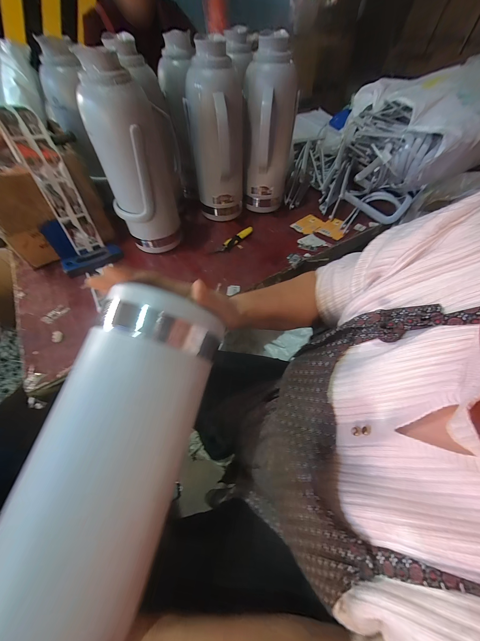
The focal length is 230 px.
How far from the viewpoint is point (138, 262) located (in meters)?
0.593

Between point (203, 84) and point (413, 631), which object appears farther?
point (203, 84)

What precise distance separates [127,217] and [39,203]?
0.179m

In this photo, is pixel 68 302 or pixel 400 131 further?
pixel 400 131

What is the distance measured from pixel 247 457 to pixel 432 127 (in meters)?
0.989

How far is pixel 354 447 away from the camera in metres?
0.209

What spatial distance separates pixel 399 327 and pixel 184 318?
18.8 centimetres

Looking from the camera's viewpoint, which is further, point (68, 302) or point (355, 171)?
point (355, 171)

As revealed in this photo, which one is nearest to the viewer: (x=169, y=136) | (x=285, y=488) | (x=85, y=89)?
(x=285, y=488)

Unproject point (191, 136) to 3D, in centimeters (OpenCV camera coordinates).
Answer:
(-12.9, -48.9, 60.2)

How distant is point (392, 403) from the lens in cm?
19.4

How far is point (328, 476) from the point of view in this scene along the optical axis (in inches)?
8.42

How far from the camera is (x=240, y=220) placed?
0.707 metres

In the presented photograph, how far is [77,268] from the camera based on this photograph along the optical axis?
1.853ft

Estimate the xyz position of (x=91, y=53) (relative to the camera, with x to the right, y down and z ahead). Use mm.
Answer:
(-239, -428, 363)

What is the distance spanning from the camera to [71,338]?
18.37 inches

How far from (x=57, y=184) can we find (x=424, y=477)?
747mm

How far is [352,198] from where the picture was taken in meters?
0.718

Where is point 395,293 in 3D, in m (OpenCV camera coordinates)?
(0.144, -0.025, 0.209)

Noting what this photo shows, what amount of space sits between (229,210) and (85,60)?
401 mm

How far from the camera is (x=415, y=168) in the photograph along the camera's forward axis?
68.0 centimetres

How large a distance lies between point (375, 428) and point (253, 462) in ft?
0.920

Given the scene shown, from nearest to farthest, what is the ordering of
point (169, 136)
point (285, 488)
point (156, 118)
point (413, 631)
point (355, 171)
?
1. point (413, 631)
2. point (285, 488)
3. point (156, 118)
4. point (169, 136)
5. point (355, 171)
